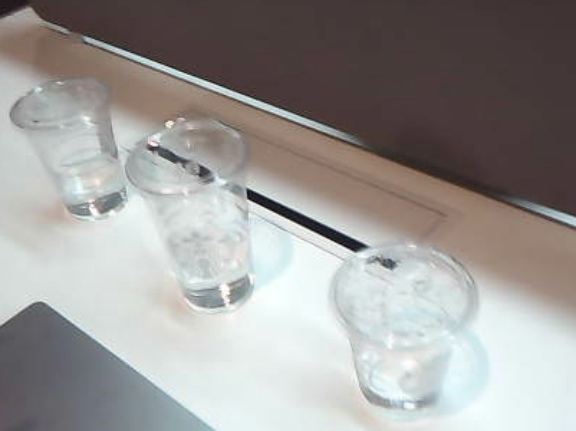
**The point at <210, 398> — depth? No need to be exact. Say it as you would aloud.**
fifty centimetres

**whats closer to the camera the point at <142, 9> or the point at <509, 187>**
the point at <509, 187>

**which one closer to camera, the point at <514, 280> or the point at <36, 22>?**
the point at <514, 280>

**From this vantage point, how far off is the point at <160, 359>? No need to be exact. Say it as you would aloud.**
fifty-four centimetres

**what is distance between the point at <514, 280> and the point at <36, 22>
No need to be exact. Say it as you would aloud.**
ninety-three centimetres

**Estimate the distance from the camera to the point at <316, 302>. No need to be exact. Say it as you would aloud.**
fifty-seven centimetres

